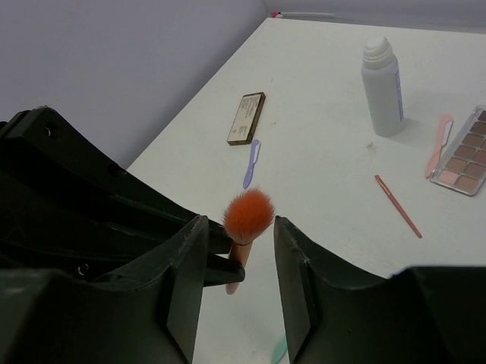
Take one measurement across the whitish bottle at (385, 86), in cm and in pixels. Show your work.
True size: about 4.1 cm
Edge pixels: (365, 89), (399, 85)
Size in the image = sqrt((399 - 365)^2 + (89 - 85)^2) = 34 px
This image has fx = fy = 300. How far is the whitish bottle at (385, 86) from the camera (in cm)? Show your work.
Depth = focal length * true size / size in the image = 300 * 4.1 / 34 = 36.2 cm
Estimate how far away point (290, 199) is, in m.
0.471
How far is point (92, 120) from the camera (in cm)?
67.2
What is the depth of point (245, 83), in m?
0.695
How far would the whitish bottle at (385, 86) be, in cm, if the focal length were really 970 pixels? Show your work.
Depth = focal length * true size / size in the image = 970 * 4.1 / 34 = 117.0 cm
